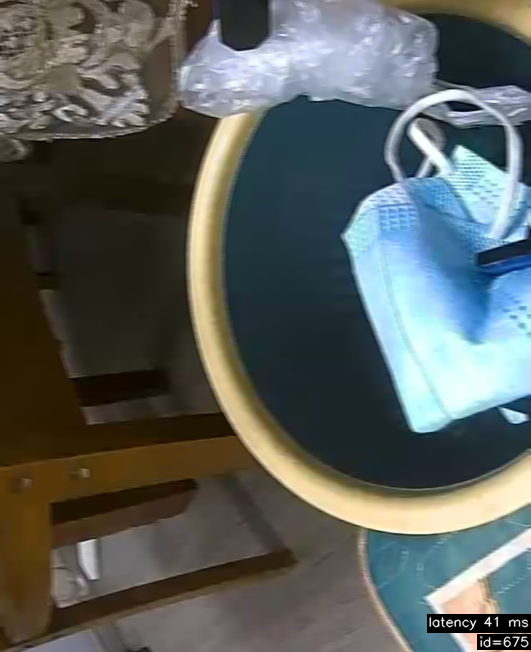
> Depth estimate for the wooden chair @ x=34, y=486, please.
about 0.277 meters
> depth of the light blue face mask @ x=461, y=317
about 0.101 meters
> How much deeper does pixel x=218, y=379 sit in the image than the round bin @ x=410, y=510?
about 0.097 meters
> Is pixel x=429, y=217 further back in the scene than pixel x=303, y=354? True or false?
false
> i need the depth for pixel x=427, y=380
about 0.103 meters
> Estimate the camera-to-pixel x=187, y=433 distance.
about 0.345 meters
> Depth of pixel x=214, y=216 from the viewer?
about 0.309 meters
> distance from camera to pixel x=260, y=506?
about 0.709 meters
